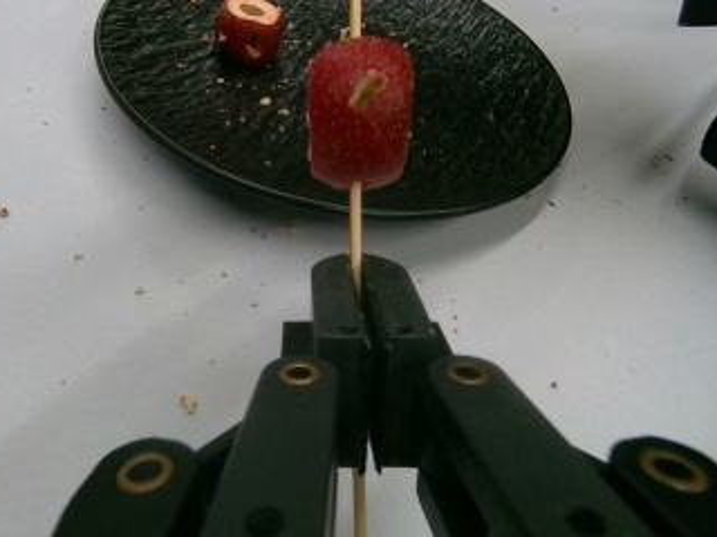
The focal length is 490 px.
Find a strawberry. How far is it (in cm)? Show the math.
Position in the image: (361, 68)
Endpoints: (360, 39), (360, 180)
Apparent size = 180 - 39 = 141 px
Real size ≈ 2.3 cm
Distance = focal length * real size / apparent size = 490 * 2.3 / 141 = 8.0 cm
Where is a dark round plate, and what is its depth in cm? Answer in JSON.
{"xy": [220, 110], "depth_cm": 19.2}
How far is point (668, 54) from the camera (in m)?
0.318
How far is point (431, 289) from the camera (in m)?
0.170
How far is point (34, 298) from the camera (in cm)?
14.5
